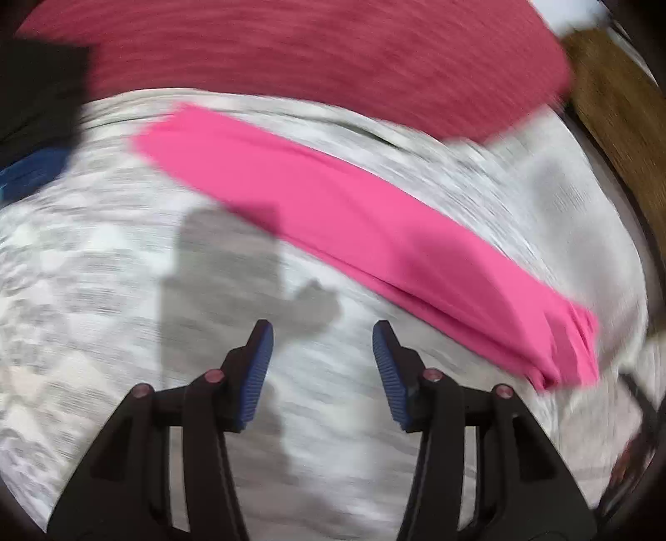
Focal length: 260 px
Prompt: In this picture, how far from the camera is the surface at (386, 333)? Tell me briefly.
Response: Approximately 107 mm.

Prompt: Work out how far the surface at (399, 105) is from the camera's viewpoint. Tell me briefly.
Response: 339 mm from the camera.

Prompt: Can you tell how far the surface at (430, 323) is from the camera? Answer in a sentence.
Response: The camera is 234 mm from the surface at (430, 323).

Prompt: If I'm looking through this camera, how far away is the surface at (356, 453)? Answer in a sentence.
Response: It's roughly 156 mm from the lens.

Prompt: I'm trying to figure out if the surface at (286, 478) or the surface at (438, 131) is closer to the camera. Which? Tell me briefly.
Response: Looks like the surface at (286, 478).

